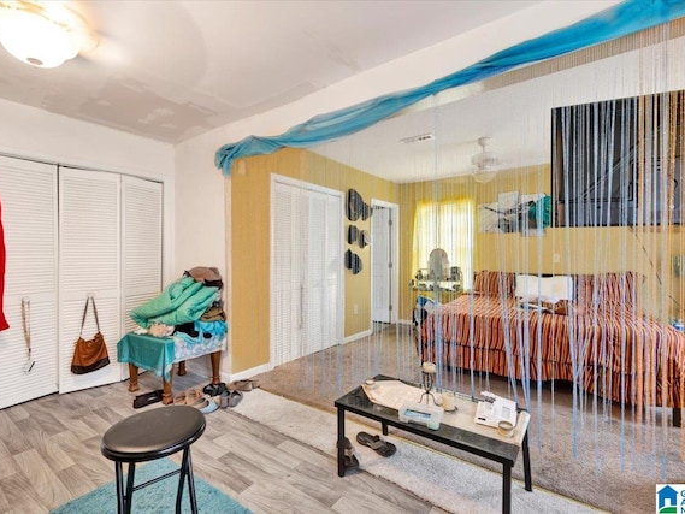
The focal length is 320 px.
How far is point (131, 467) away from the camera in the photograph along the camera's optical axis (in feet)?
4.36

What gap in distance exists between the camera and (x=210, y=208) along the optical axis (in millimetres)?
3225

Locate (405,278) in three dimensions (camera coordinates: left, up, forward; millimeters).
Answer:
(-468, -161, 2400)

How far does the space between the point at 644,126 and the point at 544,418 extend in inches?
78.3

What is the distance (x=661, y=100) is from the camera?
133 centimetres

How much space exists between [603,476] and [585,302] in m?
0.94

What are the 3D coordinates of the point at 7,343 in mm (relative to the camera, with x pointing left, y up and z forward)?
(2648, -686, 2612)

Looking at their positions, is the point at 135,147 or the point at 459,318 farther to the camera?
the point at 135,147

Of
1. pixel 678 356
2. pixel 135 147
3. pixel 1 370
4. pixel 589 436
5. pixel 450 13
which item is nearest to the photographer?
pixel 678 356

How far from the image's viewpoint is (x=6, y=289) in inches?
101

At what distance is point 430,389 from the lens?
1.85 metres

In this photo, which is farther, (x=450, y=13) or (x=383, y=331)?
(x=383, y=331)

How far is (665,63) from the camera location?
1316 mm

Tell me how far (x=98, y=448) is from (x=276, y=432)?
3.63 feet

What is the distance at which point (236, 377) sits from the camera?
3067 mm

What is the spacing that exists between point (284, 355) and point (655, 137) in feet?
10.7

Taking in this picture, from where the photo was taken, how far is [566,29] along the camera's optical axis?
4.63ft

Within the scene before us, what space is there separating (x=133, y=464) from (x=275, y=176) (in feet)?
8.60

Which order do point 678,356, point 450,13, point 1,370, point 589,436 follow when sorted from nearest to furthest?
point 678,356 < point 450,13 < point 589,436 < point 1,370

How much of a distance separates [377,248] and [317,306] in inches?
40.1

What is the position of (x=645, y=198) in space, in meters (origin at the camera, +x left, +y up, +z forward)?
(-1.30, 0.25, 1.37)

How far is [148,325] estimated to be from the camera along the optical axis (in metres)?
2.89

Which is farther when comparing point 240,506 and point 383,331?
point 383,331
